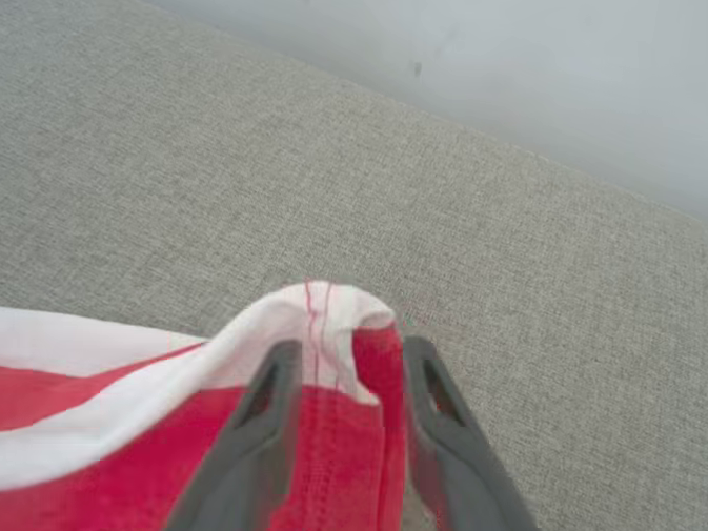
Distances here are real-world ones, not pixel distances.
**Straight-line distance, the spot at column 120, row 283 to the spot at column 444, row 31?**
28.2 cm

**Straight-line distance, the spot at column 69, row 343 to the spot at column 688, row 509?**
21.0 cm

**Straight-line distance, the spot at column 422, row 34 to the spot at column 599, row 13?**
11.4 cm

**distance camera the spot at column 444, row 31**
36.5 cm

